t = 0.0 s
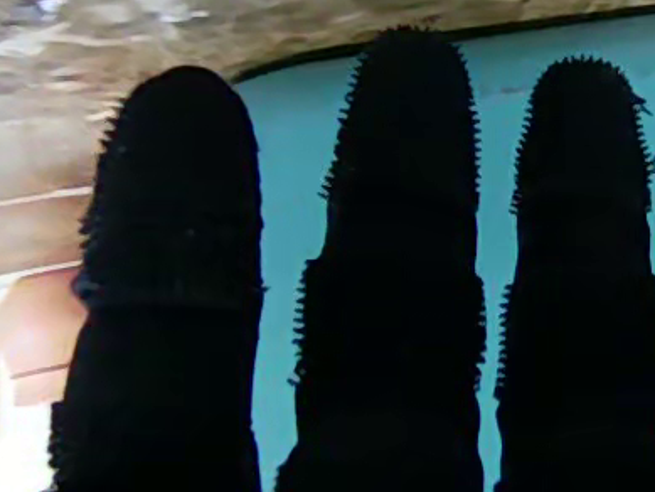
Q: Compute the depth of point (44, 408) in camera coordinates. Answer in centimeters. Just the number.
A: 61.2
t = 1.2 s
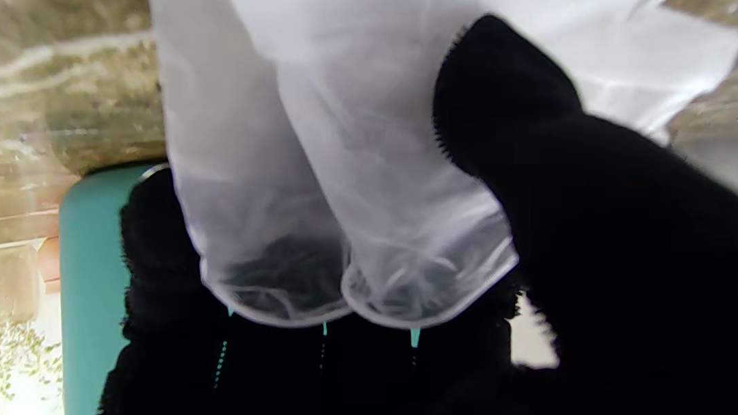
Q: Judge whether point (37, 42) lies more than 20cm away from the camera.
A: No.
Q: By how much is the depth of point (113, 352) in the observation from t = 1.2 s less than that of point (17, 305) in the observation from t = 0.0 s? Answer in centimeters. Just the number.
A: 45.6
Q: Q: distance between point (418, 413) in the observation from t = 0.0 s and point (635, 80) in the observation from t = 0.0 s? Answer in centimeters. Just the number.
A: 13.4
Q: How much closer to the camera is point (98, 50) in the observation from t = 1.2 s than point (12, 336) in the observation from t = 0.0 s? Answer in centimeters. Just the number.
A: 53.1
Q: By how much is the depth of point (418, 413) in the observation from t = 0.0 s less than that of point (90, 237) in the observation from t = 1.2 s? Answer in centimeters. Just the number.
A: 7.5
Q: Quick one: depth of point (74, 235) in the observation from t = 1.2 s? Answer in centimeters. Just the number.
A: 17.4
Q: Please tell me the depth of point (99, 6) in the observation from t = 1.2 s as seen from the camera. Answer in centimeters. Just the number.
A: 7.3
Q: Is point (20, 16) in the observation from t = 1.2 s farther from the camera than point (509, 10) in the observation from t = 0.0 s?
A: No.
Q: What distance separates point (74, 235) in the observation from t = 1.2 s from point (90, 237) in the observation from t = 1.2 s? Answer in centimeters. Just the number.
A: 1.1
